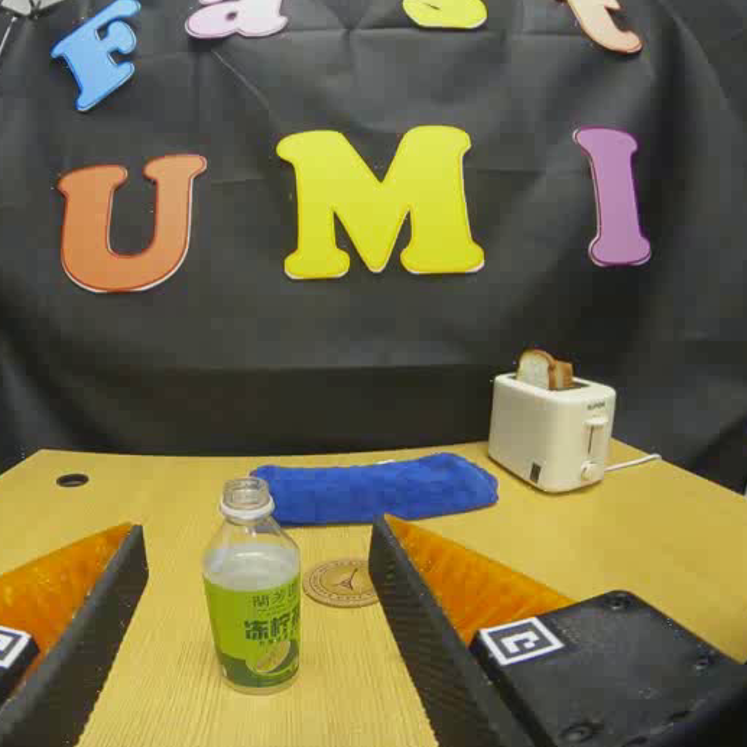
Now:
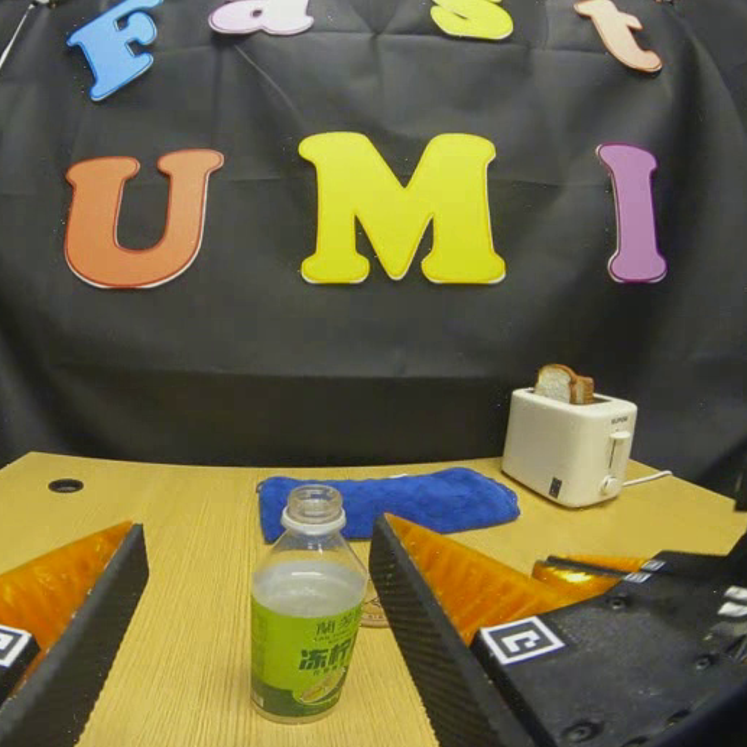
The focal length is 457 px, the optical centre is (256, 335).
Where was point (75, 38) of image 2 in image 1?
[58, 49]
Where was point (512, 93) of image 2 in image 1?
[487, 81]
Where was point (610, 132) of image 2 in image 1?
[588, 115]
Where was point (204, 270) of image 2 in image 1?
[193, 271]
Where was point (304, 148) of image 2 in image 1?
[281, 147]
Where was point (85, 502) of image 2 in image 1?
[87, 498]
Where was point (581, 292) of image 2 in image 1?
[563, 277]
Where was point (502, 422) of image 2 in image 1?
[486, 408]
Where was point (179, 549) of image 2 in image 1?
[175, 539]
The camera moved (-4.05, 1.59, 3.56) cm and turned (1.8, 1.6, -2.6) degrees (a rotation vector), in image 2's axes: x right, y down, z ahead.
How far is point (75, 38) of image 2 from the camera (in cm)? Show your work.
Same point in image 1: (58, 49)
Lens distortion: too large to triangulate
Estimated depth ≈ 80.9 cm
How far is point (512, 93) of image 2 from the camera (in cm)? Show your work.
Same point in image 1: (487, 81)
Lens distortion: too large to triangulate
Estimated depth ≈ 64.1 cm
